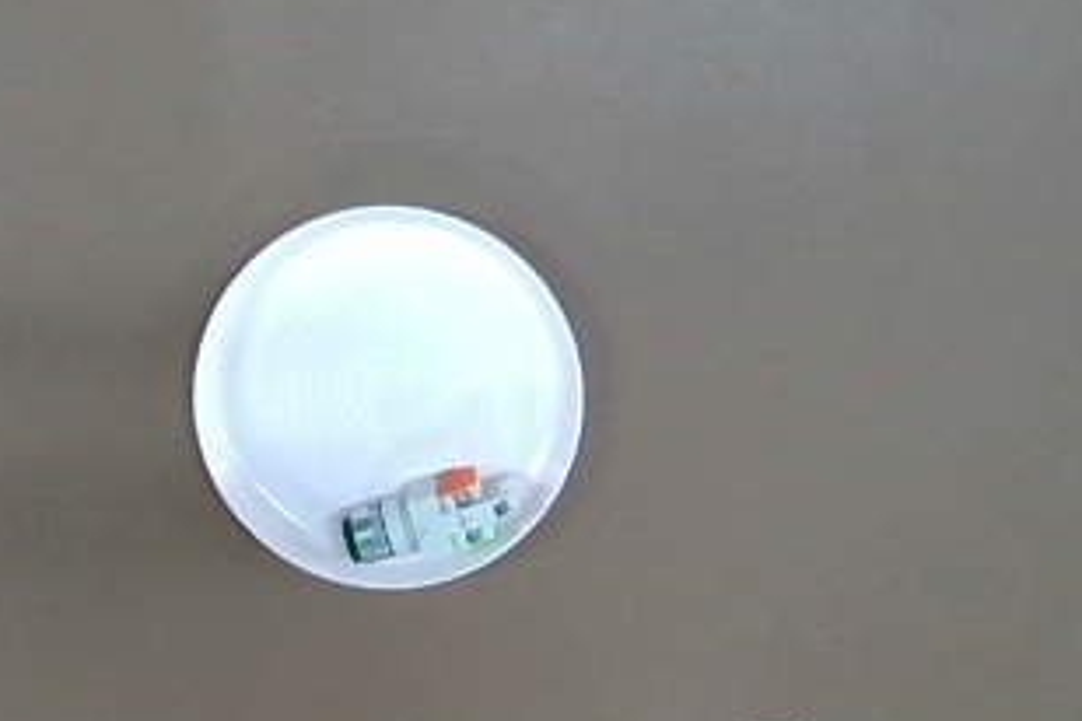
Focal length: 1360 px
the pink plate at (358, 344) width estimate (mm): 185
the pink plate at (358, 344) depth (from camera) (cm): 65.5
